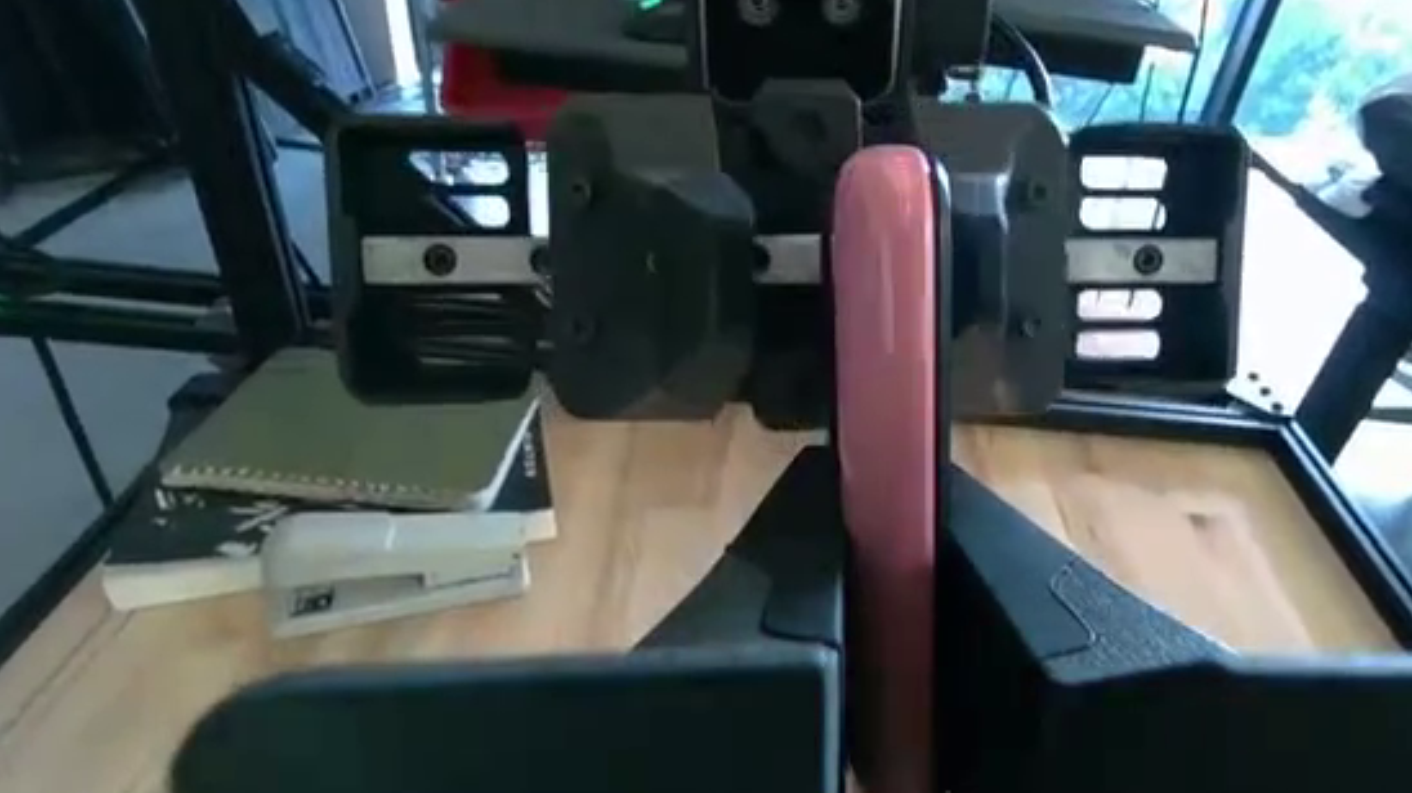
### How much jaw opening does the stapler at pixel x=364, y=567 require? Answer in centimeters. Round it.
I'd estimate 5 cm.

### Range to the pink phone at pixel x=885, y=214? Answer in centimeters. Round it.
I'd say 8 cm.

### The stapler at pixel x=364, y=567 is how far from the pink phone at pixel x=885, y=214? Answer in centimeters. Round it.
Around 42 cm, point to point.

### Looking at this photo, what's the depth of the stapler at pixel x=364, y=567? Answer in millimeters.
It's 408 mm away.

